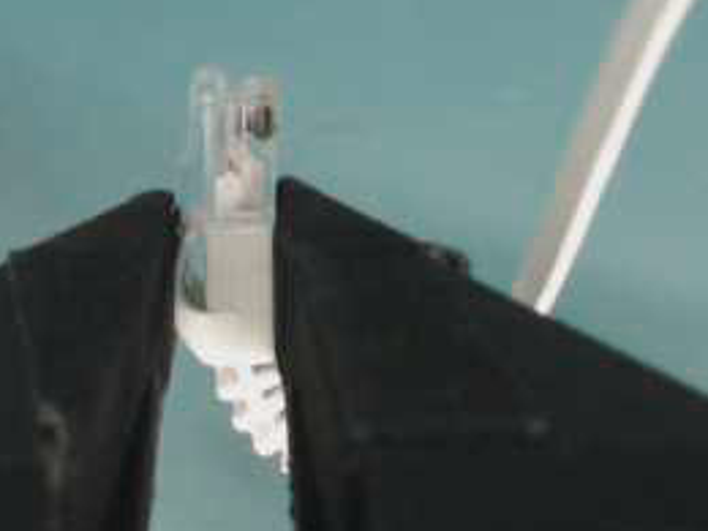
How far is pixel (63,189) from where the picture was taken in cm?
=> 25.9 cm
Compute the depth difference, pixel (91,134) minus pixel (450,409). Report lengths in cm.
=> 16.0 cm
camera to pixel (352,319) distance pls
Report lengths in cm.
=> 11.1 cm
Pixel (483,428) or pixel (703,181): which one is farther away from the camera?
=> pixel (703,181)
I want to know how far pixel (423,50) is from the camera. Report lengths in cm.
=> 24.1 cm
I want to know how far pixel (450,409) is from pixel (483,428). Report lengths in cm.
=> 0.3 cm
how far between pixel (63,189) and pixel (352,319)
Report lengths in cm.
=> 15.5 cm
